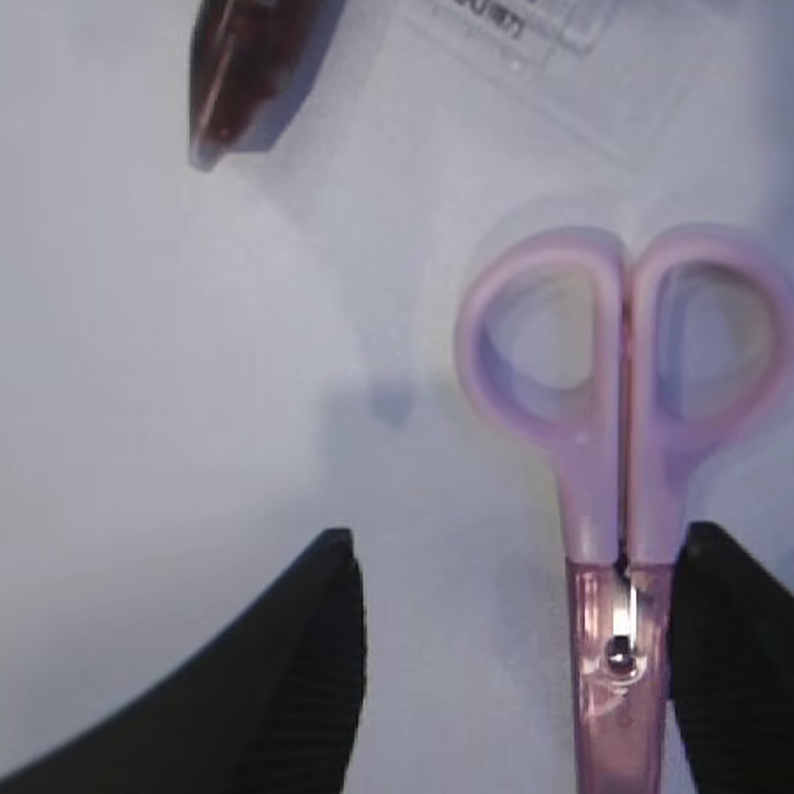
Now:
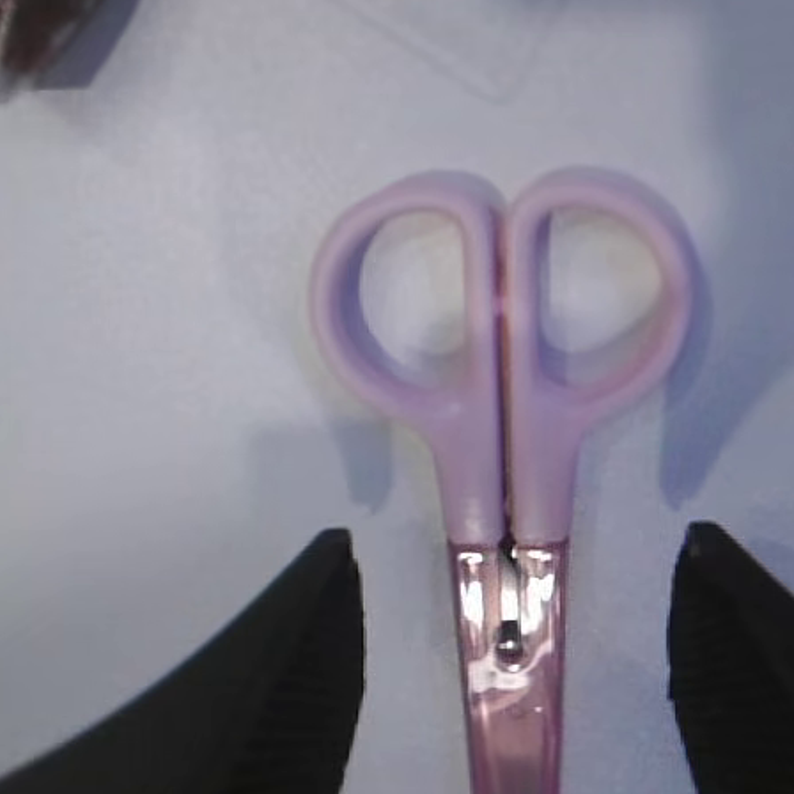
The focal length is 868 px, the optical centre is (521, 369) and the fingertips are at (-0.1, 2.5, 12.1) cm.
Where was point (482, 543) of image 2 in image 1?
[599, 563]
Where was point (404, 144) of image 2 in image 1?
[544, 203]
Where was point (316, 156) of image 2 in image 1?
[465, 215]
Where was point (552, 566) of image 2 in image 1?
[659, 586]
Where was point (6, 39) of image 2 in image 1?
[210, 117]
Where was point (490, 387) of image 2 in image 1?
[613, 421]
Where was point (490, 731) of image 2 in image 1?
[597, 737]
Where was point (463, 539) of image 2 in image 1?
[581, 559]
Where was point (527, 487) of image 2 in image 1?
[641, 512]
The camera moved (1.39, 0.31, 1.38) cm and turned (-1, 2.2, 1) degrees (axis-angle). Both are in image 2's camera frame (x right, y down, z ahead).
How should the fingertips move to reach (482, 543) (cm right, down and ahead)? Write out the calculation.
Match in image 1: (599, 563)
Lens distortion: small
Without the rotation = (599, 563) rotated by (1, -2.2, -1) degrees = (568, 546)
Shift in x = 568 − 482 = 86 px
Pixels from centre = 568 − 521 = 47 px
Depth = (focal length × move right − pixels from centre × move ahead) / shift = (868 × 1.39 − 47 × 1.38) / 86 = (1206.52 − 64.86) / 86 = 1141.66 / 86 = 13.3 cm
Right of the camera = (x − centre x) × depth / focal length = (482 − 521) × 13.3 / 868 = -0.6 cm
Down from the camera = (y − centre y) × depth / focal length = (543 − 369) × 13.3 / 868 = 2.7 cm
From the fingertips = (right, down, depth) − fingertips = (-0.6, 2.7, 13.3) − (-0.1, 2.5, 12.1) = (-0.5, 0.2, 1.2) cm
Is that point where the fingertips would close? maybe
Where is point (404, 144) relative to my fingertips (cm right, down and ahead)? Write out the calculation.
Match in image 1: (544, 203)
Lens distortion: small
Without the rotation = (544, 203) rotated by (1, -2.2, -1) degrees = (508, 187)
Shift in x = 508 − 404 = 104 px
Pixels from centre = 508 − 521 = -13 px
Depth = (focal length × move right − pixels from centre × move ahead) / shift = (868 × 1.39 − (-13) × 1.38) / 104 = (1206.52 − (-17.94)) / 104 = 1224.46 / 104 = 11.8 cm
Right of the camera = (x − centre x) × depth / focal length = (404 − 521) × 11.8 / 868 = -1.6 cm
Down from the camera = (y − centre y) × depth / focal length = (144 − 369) × 11.8 / 868 = -3.1 cm
From the fingertips = (right, down, depth) − fingertips = (-1.6, -3.1, 11.8) − (-0.1, 2.5, 12.1) = (-1.5, -5.6, -0.3) cm
Is that point where the fingertips would close? no
